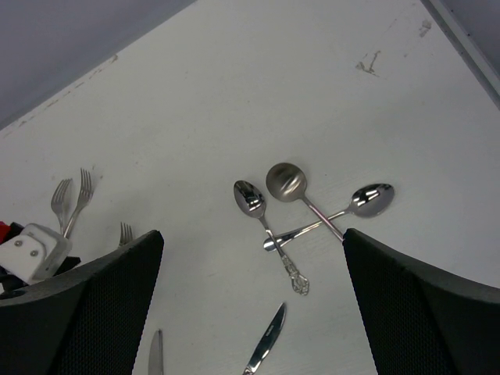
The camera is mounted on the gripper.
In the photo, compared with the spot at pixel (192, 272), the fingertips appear higher.
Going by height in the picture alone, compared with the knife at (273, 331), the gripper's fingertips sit higher.
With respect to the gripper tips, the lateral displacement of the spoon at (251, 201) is 5 mm to the left.
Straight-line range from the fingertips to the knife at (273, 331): 273 mm.
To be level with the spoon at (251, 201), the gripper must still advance 159 mm.
